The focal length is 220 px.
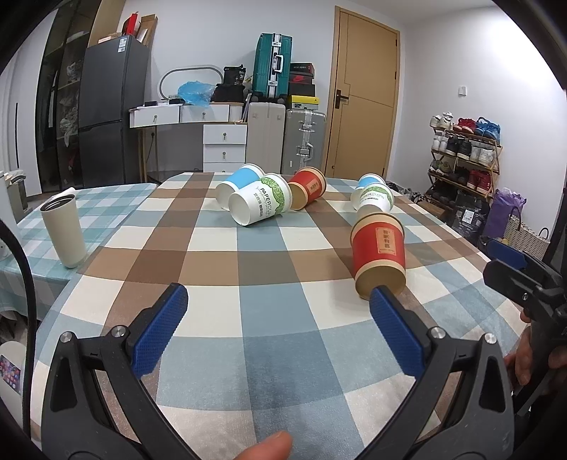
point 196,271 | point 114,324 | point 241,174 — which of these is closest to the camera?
point 114,324

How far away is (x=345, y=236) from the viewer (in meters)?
0.364

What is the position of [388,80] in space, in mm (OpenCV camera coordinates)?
(1524, -2021, 2266)

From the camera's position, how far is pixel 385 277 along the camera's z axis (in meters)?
0.204

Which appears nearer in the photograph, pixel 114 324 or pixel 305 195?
pixel 114 324

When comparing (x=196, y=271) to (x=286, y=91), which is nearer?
(x=196, y=271)

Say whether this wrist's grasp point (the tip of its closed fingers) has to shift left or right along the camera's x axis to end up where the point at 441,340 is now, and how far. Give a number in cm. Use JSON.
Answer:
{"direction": "right", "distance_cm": 6.3}

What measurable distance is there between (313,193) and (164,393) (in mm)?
424

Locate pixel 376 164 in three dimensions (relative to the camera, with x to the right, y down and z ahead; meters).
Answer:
(1.326, -0.833, 2.670)

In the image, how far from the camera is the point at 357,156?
2.583 m

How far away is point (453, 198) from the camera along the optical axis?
1.645 meters

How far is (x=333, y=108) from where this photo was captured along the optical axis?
2.310 m

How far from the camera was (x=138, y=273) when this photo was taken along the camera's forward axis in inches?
8.91

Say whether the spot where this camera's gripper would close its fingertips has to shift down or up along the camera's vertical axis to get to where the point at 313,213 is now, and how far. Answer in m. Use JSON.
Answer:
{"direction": "up", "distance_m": 0.059}

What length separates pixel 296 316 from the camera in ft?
0.668

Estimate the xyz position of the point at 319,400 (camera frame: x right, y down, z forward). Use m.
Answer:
(0.030, 0.131, 0.122)

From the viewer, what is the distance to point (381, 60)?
213.0 centimetres

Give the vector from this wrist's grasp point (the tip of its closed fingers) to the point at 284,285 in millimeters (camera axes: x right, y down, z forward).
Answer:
(6, 35, 114)

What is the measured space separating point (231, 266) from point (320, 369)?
0.164 meters

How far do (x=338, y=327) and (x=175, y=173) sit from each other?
2537mm

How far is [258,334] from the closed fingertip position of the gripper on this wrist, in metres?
0.083

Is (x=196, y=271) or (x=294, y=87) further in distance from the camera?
(x=294, y=87)

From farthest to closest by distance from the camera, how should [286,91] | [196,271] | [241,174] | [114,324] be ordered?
[286,91], [241,174], [196,271], [114,324]

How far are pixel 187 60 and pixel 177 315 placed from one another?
8.932 feet

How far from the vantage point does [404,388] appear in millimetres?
122

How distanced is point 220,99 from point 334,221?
1.848 m

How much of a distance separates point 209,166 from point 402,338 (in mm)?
2061
